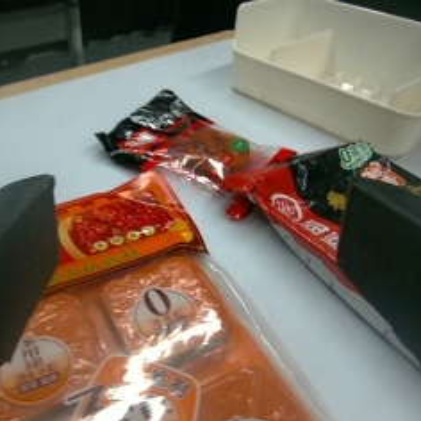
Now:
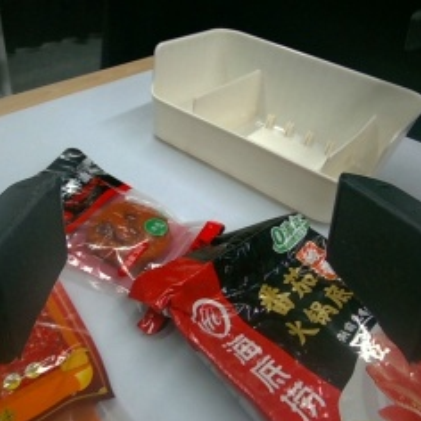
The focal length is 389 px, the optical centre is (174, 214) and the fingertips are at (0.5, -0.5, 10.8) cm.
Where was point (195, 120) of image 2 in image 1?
[271, 68]
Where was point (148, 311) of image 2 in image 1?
[236, 198]
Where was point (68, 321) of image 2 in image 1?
[171, 205]
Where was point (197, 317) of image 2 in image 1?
[276, 205]
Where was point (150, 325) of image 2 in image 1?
[237, 214]
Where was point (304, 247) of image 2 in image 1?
[368, 166]
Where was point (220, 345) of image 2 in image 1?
[295, 223]
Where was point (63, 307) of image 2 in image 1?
[167, 195]
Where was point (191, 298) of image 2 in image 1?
[271, 191]
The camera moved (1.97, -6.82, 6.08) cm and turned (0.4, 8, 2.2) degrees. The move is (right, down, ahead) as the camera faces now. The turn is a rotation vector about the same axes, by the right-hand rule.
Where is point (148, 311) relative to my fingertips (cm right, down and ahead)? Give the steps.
In image 1: (236, 198)
Lens distortion: small
Without the rotation = (236, 198) rotated by (-0.4, -8, -2.2) degrees = (181, 200)
Disparity in y = 200 - 311 = -111 px
Pixels from centre = 200 - 214 = -14 px
Depth = (focal length * move down - pixels from centre * move ahead) / disparity = (389 * (-6.82) - (-14) * 6.08) / (-111) = (-2652.98 - (-85.12)) / (-111) = -2567.86 / (-111) = 23.1 cm
Right of the camera = (x - centre x) * depth / focal length = (148 - 174) * 23.1 / 389 = -1.5 cm
Down from the camera = (y - centre y) * depth / focal length = (311 - 214) * 23.1 / 389 = 5.8 cm
Offset = (right, down, depth) - fingertips = (-1.5, 5.8, 23.1) - (0.5, -0.5, 10.8) = (-2.0, 6.3, 12.3) cm
Is that point where the fingertips would close? no
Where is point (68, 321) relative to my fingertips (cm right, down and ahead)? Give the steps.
In image 1: (171, 205)
Lens distortion: small
Without the rotation = (171, 205) rotated by (-0.4, -8, -2.2) degrees = (116, 209)
Disparity in y = 209 - 321 = -112 px
Pixels from centre = 209 - 214 = -5 px
Depth = (focal length * move down - pixels from centre * move ahead) / disparity = (389 * (-6.82) - (-5) * 6.08) / (-112) = (-2652.98 - (-30.4)) / (-112) = -2622.58 / (-112) = 23.4 cm
Right of the camera = (x - centre x) * depth / focal length = (68 - 174) * 23.4 / 389 = -6.4 cm
Down from the camera = (y - centre y) * depth / focal length = (321 - 214) * 23.4 / 389 = 6.4 cm
Offset = (right, down, depth) - fingertips = (-6.4, 6.4, 23.4) - (0.5, -0.5, 10.8) = (-6.9, 6.9, 12.6) cm
Is that point where the fingertips would close? no
